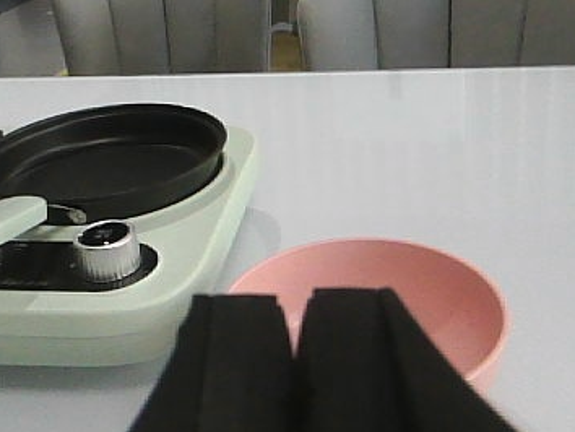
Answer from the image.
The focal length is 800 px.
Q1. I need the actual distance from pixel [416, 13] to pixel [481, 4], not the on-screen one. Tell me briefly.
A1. About 0.106 m.

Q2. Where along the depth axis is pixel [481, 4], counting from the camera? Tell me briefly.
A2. About 1.284 m.

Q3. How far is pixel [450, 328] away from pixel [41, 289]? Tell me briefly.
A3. Around 0.205 m.

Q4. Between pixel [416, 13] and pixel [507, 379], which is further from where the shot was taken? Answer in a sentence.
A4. Pixel [416, 13] is deeper.

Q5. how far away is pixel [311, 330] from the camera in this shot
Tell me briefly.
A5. Estimated at 0.104 m.

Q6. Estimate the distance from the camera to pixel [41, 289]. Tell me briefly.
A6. Looks like 0.408 m.

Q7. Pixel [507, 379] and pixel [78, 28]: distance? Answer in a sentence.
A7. I get 1.497 m.

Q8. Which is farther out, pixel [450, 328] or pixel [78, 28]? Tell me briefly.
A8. Looks like pixel [78, 28].

